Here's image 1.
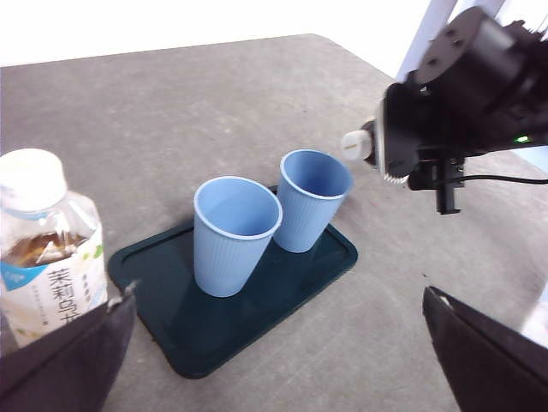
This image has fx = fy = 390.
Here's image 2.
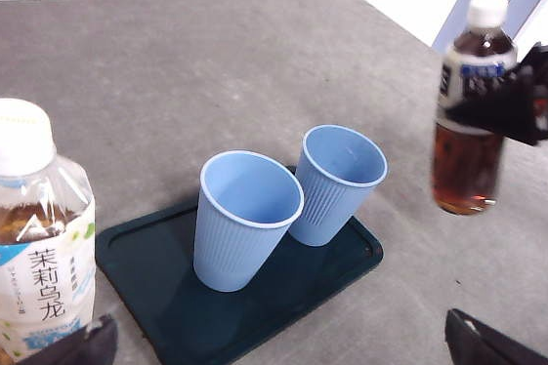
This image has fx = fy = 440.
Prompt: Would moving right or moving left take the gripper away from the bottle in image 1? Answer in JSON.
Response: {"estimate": "right"}

